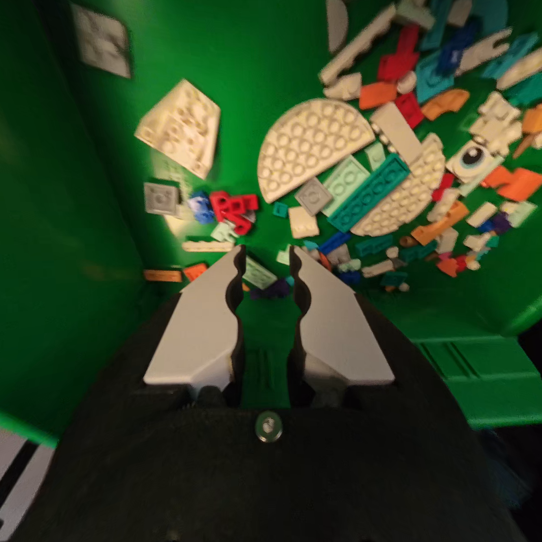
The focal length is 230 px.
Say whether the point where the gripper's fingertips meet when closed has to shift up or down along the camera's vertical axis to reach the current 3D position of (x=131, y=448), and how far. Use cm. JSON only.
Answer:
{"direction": "down", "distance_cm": 5.1}

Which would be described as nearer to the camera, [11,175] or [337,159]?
[11,175]

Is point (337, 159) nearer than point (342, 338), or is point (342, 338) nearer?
point (342, 338)

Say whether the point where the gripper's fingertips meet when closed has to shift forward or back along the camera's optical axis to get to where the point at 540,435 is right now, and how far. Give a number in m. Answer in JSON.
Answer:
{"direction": "forward", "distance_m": 0.106}

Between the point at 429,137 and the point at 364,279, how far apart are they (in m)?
0.10

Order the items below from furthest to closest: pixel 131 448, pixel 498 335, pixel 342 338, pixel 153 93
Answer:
pixel 498 335 → pixel 153 93 → pixel 342 338 → pixel 131 448

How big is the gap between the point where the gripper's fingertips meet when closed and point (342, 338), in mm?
89

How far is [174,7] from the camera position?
0.282 feet

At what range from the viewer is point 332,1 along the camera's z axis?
0.284 ft

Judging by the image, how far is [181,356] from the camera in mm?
69

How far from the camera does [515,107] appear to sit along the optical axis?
4.60 inches

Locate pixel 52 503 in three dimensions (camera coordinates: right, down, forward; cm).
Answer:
(-4.1, 4.4, 4.3)

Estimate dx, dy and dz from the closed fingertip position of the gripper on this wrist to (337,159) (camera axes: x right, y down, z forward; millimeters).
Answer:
(35, -44, -32)

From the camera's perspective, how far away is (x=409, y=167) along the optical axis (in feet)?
0.42

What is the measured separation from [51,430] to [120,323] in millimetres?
55

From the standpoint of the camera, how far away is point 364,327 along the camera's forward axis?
0.260 ft

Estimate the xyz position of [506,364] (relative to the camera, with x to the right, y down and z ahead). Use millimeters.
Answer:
(165, 66, 159)

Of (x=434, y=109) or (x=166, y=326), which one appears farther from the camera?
(x=434, y=109)

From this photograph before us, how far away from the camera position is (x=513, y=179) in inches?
5.28

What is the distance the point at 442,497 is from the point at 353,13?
15.1cm

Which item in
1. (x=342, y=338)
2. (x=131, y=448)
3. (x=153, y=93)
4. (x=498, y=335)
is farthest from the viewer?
(x=498, y=335)

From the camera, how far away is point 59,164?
0.10 metres

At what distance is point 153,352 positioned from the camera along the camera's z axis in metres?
0.07

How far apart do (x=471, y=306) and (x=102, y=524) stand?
24.9 centimetres

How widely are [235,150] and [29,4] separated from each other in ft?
0.28

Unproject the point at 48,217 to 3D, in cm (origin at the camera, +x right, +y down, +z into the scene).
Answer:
(-9.0, -2.2, 9.2)
